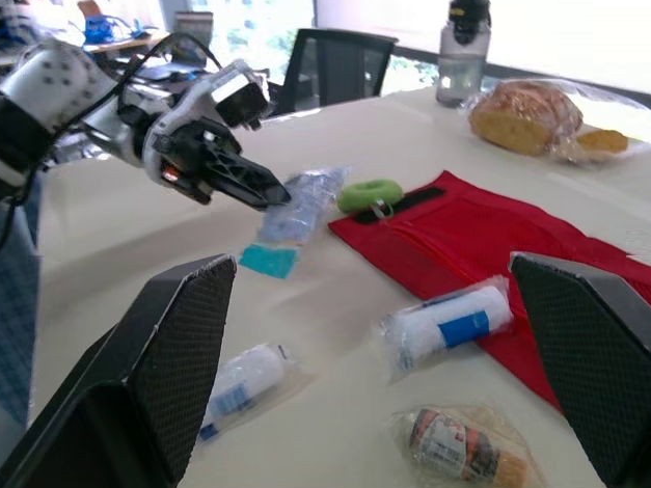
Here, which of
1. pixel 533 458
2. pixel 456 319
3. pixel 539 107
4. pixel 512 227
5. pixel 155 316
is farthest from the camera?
pixel 539 107

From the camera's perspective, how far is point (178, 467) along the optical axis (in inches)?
2.66

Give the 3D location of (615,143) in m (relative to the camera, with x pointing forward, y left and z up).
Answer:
(0.492, -0.358, 0.124)

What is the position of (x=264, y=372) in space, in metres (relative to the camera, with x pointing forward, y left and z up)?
(0.266, 0.040, -0.084)

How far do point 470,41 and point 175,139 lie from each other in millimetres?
578

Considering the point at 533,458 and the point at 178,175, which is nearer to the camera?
the point at 533,458

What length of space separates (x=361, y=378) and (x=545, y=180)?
366mm

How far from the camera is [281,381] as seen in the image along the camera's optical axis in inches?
10.84

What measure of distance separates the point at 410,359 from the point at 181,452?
232 mm

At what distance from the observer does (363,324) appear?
31.5 centimetres

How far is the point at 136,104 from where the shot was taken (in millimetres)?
347

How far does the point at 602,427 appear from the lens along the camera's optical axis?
6.8 centimetres

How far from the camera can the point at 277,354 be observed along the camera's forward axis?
0.906ft

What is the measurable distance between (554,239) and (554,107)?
250 mm

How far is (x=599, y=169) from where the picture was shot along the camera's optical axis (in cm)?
50.0

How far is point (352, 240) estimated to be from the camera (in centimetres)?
39.8

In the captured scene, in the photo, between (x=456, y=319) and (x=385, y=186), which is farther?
(x=385, y=186)

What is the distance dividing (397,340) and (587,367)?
22.4 cm

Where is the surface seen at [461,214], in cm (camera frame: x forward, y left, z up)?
(41.3, -13.9, 3.0)

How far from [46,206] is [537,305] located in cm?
57.8

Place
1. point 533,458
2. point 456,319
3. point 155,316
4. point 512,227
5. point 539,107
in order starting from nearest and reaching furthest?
point 155,316, point 533,458, point 456,319, point 512,227, point 539,107

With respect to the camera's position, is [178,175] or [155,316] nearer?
[155,316]

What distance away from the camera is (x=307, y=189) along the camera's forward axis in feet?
0.974
